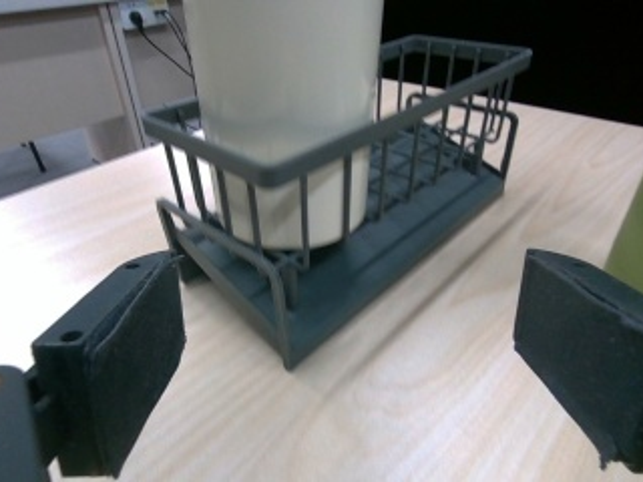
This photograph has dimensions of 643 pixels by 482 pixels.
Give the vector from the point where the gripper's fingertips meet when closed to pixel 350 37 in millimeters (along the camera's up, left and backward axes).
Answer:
(81, -2, -45)

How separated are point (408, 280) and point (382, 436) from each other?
10.1 cm

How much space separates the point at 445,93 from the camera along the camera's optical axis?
21.7cm

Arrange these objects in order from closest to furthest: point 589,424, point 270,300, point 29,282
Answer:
point 589,424 < point 270,300 < point 29,282

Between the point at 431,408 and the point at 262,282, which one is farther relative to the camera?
the point at 262,282

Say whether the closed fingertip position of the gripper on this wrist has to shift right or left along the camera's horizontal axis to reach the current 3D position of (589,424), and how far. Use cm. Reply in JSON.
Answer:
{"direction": "right", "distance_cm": 3.6}

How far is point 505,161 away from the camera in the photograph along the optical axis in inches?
12.74

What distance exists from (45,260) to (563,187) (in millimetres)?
383

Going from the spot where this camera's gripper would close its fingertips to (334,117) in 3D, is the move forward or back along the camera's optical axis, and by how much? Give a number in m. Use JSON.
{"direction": "forward", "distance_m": 0.058}

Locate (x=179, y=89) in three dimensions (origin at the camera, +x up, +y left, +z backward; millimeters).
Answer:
(570, 532, -1617)

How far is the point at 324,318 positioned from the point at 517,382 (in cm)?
9.2

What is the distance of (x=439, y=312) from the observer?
23.4 cm

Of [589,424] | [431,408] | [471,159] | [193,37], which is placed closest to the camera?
[589,424]

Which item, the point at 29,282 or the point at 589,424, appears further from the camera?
the point at 29,282

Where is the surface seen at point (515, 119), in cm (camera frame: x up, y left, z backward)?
(8.6, -13.7, -30.9)

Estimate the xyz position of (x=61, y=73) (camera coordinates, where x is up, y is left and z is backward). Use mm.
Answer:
(517, 802, -1313)

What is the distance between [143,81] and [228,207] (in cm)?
153.7

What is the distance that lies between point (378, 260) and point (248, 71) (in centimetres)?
12.8

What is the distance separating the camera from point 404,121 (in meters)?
0.20

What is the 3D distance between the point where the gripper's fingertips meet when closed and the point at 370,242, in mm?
142

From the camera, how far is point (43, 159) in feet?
6.65

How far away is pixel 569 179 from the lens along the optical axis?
0.36 m

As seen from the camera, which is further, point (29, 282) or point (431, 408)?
point (29, 282)

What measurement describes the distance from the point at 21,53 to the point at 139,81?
360 mm

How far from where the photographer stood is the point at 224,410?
18.6cm

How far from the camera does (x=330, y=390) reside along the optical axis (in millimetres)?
194

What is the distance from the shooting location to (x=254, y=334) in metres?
0.22
